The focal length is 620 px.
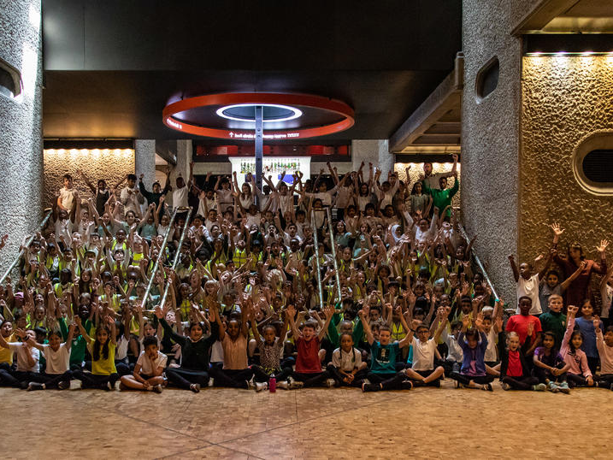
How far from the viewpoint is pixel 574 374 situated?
806 cm

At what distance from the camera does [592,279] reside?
31.1ft

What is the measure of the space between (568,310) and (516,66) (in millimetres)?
3924

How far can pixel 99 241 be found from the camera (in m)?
11.1

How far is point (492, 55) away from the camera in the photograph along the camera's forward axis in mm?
10624

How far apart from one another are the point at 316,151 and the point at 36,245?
16.3m

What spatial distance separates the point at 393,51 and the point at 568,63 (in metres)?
3.59

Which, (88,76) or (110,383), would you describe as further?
(88,76)

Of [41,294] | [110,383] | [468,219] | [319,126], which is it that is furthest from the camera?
[319,126]

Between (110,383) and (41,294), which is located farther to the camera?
(41,294)

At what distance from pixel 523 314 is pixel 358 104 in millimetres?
8100

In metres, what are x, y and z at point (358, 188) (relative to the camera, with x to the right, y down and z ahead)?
(1.10, -0.88, 13.15)

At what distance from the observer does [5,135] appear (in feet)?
36.3

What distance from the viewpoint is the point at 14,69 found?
36.9 ft

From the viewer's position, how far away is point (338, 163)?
27.1 meters

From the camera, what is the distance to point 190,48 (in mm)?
12255

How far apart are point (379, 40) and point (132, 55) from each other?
4.89 meters

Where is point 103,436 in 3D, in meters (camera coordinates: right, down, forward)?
(-1.85, 1.89, 5.65)

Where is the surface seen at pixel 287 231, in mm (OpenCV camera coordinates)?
(-361, 25, 11911)

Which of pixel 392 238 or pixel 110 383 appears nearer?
pixel 110 383

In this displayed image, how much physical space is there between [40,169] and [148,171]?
24.9 ft

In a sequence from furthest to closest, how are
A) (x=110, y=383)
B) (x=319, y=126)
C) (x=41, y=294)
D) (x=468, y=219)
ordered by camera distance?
(x=319, y=126), (x=468, y=219), (x=41, y=294), (x=110, y=383)

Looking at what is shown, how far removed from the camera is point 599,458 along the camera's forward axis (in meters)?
5.05
